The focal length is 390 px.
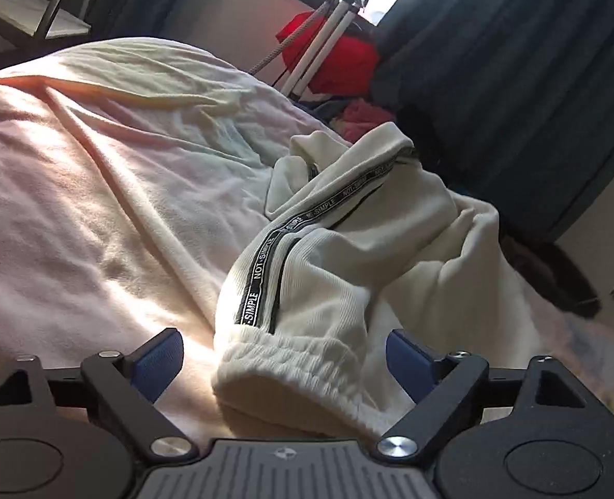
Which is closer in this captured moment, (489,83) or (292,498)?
(292,498)

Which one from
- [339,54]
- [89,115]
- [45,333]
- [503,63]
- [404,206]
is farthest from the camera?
[503,63]

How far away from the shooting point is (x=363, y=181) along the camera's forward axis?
39.9cm

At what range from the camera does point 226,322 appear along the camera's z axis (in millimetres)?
240

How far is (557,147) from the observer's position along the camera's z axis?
1719 millimetres

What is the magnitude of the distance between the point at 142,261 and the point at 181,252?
1.25 inches

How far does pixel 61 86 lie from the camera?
298mm

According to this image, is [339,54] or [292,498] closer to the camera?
[292,498]

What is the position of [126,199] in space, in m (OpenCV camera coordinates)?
(-0.132, -0.036, 0.260)

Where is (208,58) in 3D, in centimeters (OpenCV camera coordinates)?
(-16.0, -31.6, 57.1)

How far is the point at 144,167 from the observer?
1.015 ft

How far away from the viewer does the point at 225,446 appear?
61 millimetres

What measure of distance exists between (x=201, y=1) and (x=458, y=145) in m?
1.413

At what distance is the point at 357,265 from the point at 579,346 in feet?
3.441

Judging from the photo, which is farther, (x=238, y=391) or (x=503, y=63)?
(x=503, y=63)

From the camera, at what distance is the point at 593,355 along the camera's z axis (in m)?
0.979

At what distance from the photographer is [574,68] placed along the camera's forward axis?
1.454m

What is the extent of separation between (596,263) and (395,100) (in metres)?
1.404

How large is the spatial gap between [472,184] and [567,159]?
24.77 inches

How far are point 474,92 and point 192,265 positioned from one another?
1788 millimetres

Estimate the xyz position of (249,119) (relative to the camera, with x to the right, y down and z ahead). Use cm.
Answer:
(-8.1, -18.6, 53.0)

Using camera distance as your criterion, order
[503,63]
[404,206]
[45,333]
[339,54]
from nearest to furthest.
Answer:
1. [45,333]
2. [404,206]
3. [339,54]
4. [503,63]

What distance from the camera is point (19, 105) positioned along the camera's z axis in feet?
0.810
